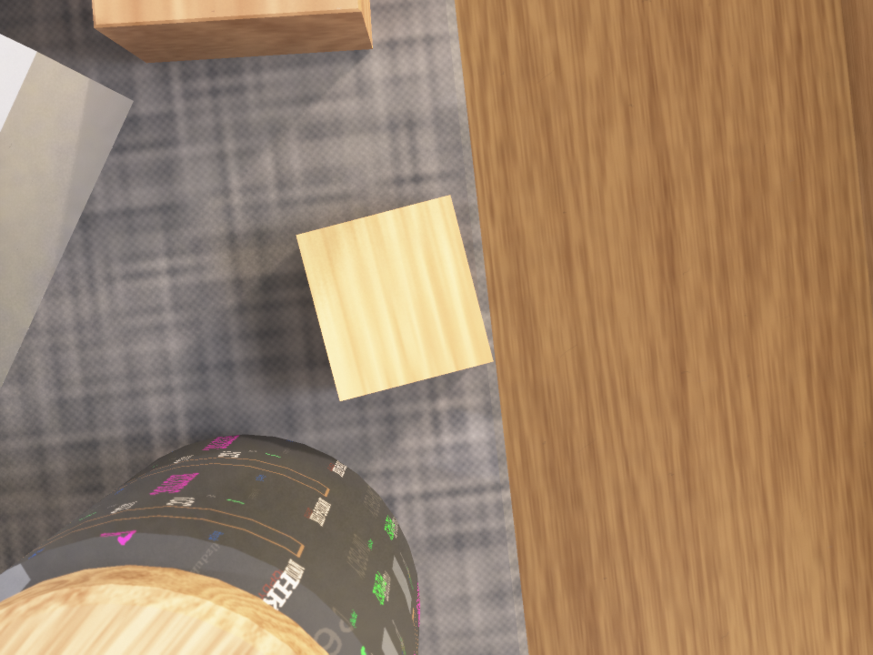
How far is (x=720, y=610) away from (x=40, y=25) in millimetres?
1039

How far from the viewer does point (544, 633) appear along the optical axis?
4.077 feet

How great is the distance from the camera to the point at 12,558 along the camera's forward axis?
31.3 cm

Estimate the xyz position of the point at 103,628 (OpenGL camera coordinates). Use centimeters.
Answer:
(-4.1, -3.7, -17.8)

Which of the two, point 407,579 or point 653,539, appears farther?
point 653,539

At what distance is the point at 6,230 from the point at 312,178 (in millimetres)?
71

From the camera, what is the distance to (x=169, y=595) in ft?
0.588

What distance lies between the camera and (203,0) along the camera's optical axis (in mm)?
259

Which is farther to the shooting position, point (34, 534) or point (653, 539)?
point (653, 539)

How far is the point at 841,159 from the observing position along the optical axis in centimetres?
122.2

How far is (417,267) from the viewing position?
11.07 inches

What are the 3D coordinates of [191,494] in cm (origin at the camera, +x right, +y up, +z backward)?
(-3.9, -2.7, -23.0)

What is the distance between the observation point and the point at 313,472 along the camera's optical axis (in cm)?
27.9

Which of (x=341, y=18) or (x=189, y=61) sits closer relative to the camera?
(x=341, y=18)

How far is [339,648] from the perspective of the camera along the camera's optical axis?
0.196 m

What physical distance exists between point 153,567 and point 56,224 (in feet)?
0.404

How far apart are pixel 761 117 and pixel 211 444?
100.2 cm
